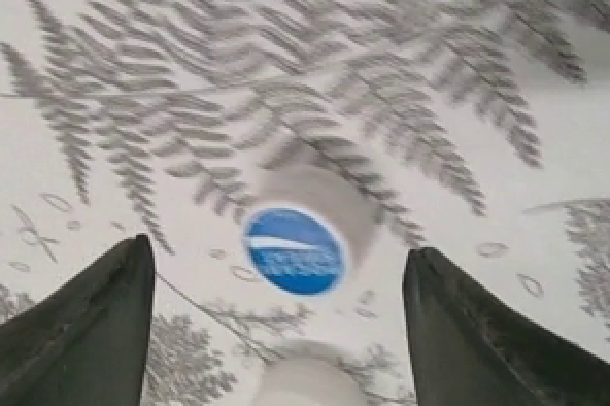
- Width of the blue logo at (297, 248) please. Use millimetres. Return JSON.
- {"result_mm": 26}
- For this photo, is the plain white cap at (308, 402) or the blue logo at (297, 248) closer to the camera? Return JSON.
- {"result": "blue logo"}
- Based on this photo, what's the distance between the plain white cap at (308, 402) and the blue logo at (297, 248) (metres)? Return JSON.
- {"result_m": 0.054}
